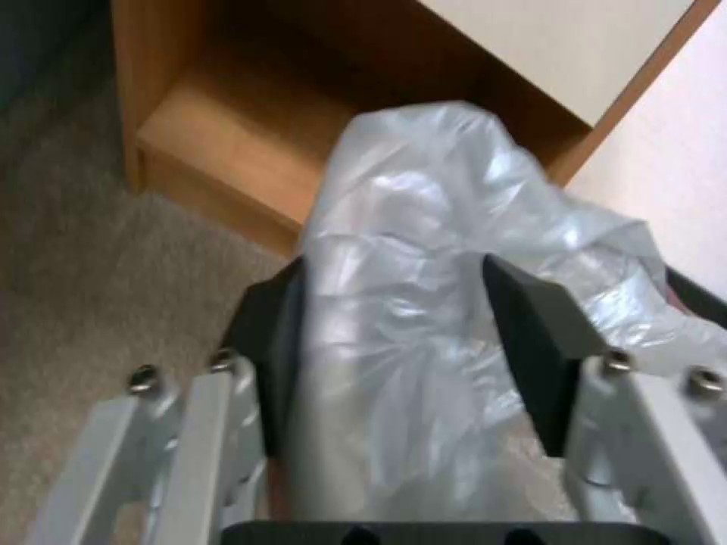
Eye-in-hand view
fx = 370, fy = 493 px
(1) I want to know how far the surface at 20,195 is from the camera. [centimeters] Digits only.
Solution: 36.2
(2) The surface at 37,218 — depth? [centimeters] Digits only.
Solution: 36.0
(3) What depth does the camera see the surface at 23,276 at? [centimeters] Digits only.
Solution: 33.5
